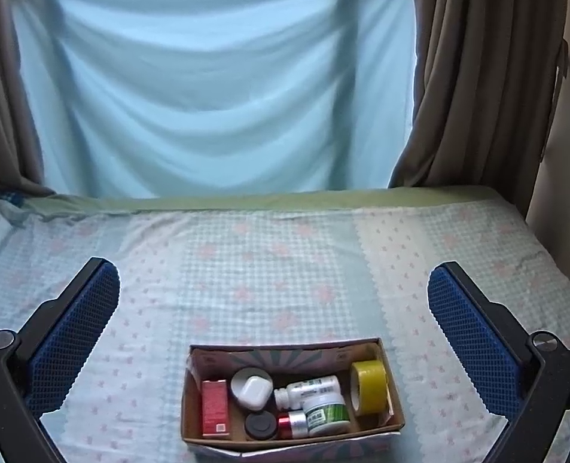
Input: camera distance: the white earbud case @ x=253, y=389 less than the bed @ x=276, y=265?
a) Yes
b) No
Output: a)
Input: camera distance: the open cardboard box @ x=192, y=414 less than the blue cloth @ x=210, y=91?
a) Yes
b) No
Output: a)
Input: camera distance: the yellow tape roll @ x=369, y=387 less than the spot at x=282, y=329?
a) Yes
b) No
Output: a)
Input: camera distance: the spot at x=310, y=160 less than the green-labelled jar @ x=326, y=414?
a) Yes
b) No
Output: b)
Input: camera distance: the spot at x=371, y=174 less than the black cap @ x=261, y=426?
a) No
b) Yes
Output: a)
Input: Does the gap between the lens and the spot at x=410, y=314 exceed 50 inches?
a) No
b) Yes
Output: a)
